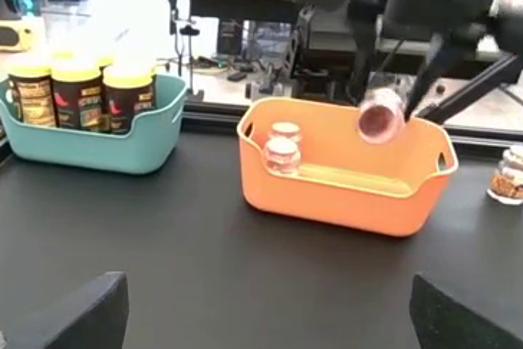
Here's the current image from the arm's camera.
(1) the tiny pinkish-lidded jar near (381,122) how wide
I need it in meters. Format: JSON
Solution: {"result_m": 0.035}
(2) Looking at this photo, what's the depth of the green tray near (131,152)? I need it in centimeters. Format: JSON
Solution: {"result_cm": 50.3}
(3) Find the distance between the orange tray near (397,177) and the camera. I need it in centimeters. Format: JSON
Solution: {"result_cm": 54.3}
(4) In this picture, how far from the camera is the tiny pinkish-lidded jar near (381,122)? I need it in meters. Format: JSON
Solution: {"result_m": 0.399}
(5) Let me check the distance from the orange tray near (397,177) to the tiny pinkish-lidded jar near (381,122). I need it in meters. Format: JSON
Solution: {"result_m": 0.162}
